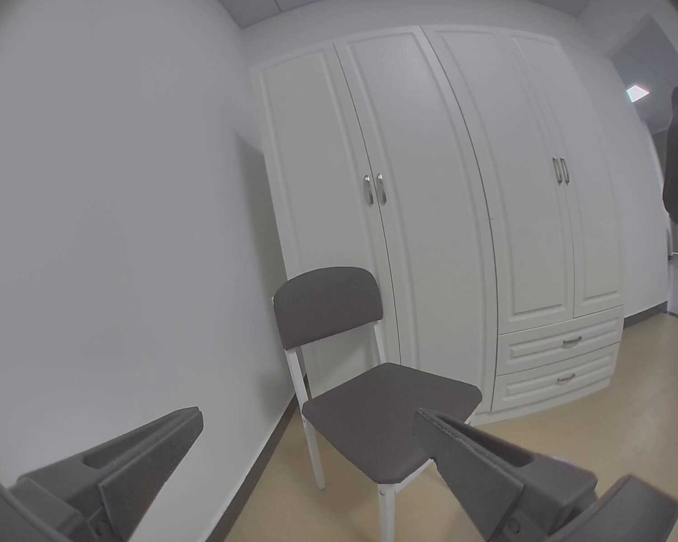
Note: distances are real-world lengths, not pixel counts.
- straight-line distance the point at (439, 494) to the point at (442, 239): 90.3 cm.
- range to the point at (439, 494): 56.3 cm.
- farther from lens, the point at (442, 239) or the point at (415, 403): The point at (442, 239).
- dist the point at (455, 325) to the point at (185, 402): 95.7 cm.
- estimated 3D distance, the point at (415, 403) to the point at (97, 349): 75.6 cm.
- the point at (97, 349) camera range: 30.9 cm.
